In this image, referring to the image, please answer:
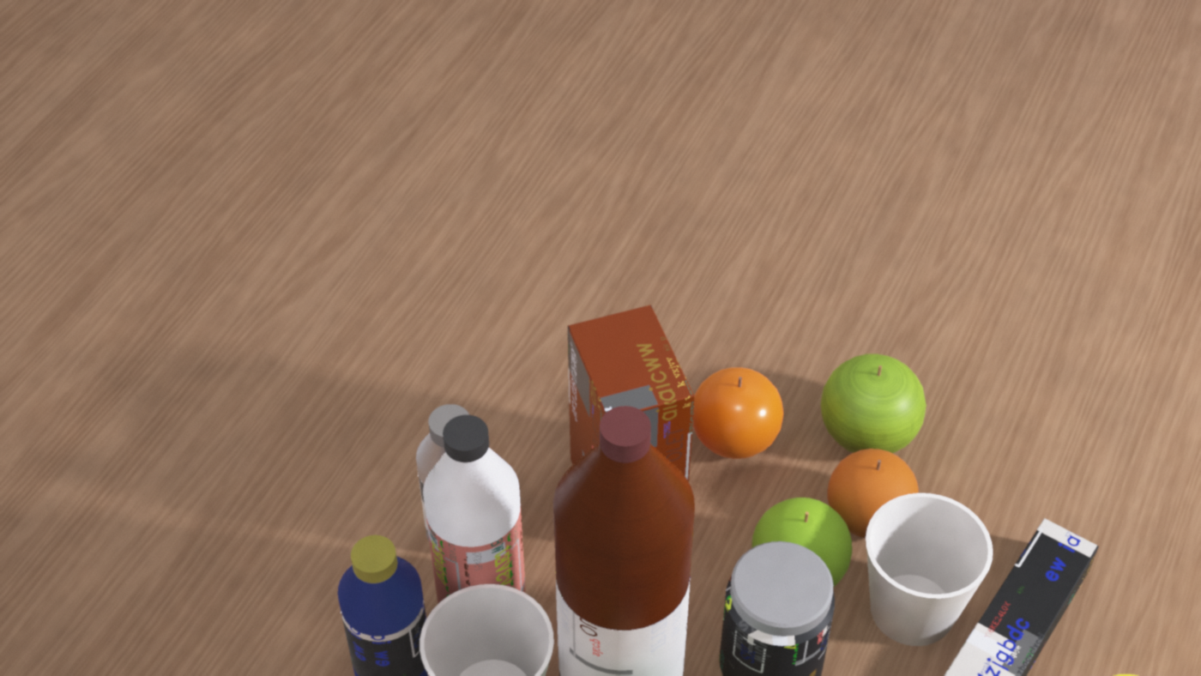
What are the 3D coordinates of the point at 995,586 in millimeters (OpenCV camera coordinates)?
(298, 188, 1305)

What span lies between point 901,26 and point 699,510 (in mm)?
633

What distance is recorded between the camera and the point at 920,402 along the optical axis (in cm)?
134.7

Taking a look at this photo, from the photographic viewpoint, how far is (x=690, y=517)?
3.481ft

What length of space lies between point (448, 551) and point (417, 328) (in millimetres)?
328

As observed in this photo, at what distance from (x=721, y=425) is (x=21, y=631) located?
547mm

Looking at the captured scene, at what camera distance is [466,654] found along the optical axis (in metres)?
1.25

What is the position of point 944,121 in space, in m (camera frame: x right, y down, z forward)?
(0.327, -0.206, 1.644)

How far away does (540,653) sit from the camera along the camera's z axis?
3.986 ft

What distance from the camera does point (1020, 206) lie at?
156.9 cm

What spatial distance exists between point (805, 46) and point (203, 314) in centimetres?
65.0

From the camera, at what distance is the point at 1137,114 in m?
1.65

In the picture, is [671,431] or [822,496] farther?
[822,496]

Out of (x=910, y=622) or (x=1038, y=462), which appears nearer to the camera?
(x=910, y=622)

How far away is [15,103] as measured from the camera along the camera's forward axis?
5.451 feet

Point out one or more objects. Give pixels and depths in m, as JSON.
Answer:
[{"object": "bottle", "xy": [623, 555], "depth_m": 1.041}, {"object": "jar", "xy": [776, 612], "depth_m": 1.161}]

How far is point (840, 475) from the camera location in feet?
4.29

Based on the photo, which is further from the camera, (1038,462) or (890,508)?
(1038,462)
